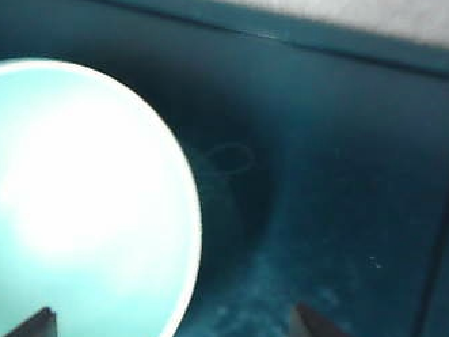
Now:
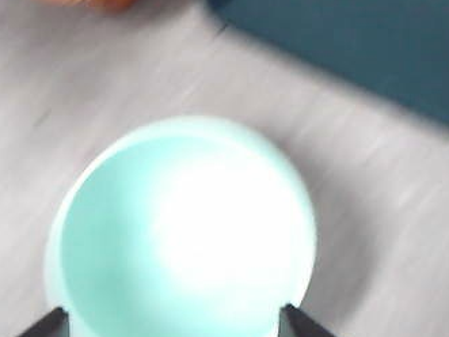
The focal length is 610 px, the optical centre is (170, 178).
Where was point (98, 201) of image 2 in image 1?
out of view
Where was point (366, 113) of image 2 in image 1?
out of view
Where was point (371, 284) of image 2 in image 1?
out of view
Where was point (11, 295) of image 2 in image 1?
out of view
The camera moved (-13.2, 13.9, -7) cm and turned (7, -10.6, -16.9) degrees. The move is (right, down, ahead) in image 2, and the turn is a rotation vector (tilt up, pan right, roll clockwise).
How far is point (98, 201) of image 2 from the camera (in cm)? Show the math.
Match in image 1: out of view, so can't triangulate
Depth by eye: about 30.2 cm
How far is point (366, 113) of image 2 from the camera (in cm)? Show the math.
Match in image 1: out of view, so can't triangulate
Depth by eye: about 32.0 cm
